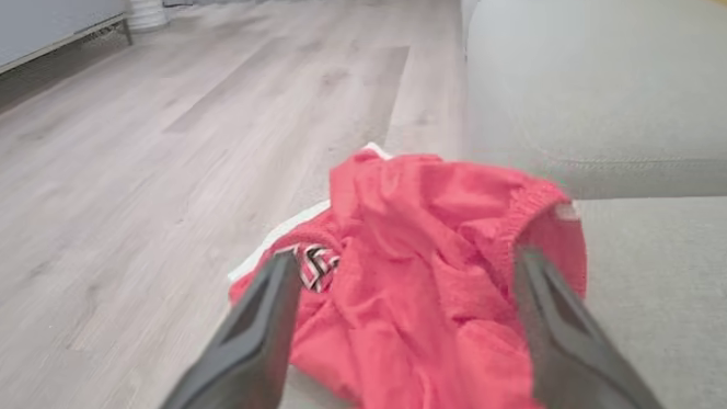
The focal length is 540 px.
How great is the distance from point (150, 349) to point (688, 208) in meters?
0.833

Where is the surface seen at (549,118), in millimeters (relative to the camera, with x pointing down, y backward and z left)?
(-112, -689, -244)

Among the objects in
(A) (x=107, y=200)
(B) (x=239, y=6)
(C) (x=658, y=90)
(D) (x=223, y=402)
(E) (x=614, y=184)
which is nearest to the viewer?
(D) (x=223, y=402)

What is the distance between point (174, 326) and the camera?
96.5 centimetres

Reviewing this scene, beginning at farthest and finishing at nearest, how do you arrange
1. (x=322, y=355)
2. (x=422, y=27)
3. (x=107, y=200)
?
(x=422, y=27), (x=107, y=200), (x=322, y=355)

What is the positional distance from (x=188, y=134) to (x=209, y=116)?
0.495 feet

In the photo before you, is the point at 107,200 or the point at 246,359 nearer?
the point at 246,359

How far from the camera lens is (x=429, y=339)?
287mm

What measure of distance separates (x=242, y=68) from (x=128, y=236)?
4.219 ft

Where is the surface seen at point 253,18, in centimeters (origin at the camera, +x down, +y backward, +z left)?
(-114.5, -337.3, 67.0)

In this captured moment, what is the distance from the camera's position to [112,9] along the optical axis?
2.817 metres

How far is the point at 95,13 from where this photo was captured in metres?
2.692

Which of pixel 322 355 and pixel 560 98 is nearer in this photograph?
pixel 322 355

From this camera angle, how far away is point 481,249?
303 mm

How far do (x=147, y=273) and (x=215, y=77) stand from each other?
4.412ft

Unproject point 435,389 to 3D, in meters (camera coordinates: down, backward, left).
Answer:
(0.092, -0.261, -0.036)

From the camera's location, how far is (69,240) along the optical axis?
1.255 metres

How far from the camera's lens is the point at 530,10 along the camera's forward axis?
117.5 cm

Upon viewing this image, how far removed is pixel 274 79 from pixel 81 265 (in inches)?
47.41

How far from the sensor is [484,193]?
323mm

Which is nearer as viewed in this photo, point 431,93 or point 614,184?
point 614,184

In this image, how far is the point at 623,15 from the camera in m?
1.030

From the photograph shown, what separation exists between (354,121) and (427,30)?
1183 mm
